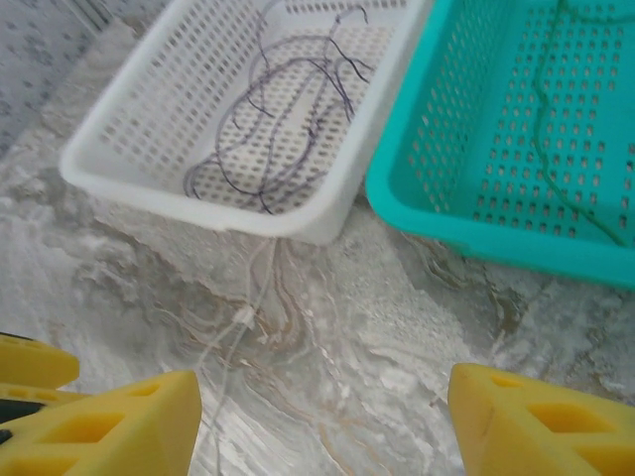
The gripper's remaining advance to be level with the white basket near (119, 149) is 29 centimeters.
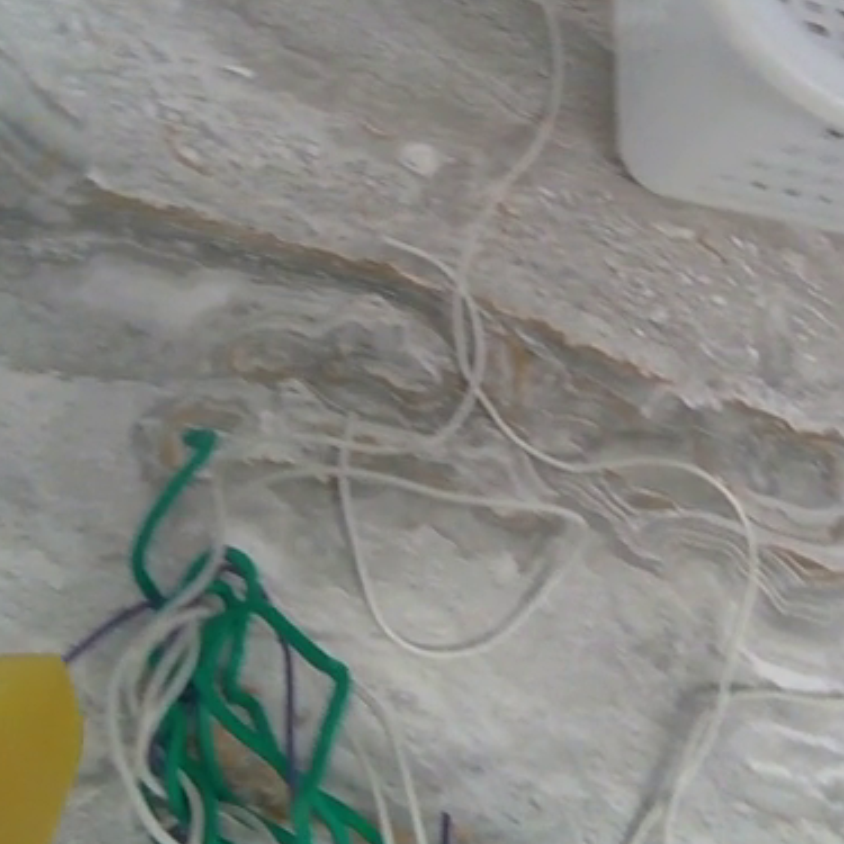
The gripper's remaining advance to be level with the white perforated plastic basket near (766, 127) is 14 centimeters.
